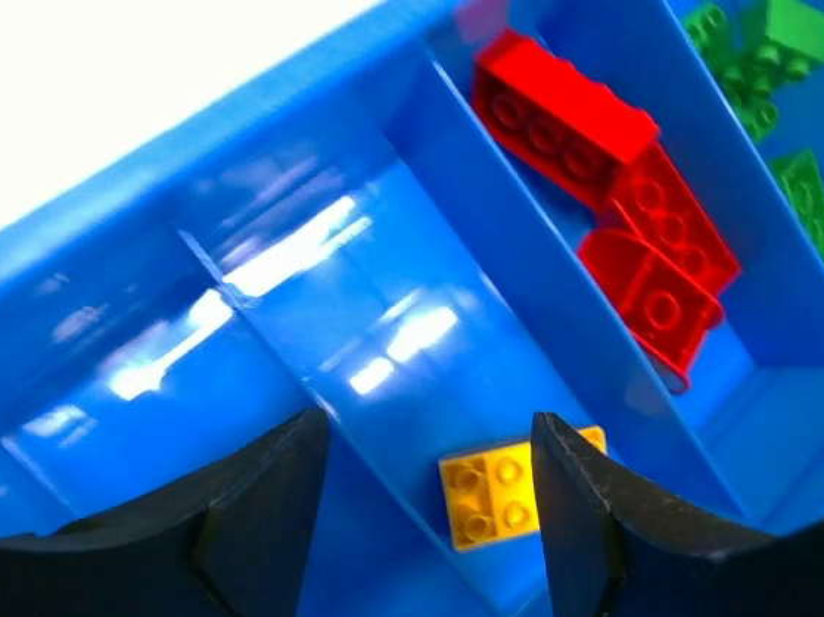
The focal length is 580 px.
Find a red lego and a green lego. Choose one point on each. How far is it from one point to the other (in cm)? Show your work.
Red lego: at (552, 117), depth ~ 19.3 cm
Green lego: at (798, 175), depth ~ 23.1 cm
Difference in the image plane ~ 10.7 cm
Depth difference = 23.1 - 19.3 = 3.8 cm
Total distance = sqrt(difference in the image plane**2 + depth difference**2) = sqrt(10.7**2 + 3.8**2) = 11.4 cm
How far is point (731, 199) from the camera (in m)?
0.215
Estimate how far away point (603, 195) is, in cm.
20.5
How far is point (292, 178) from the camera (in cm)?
17.3
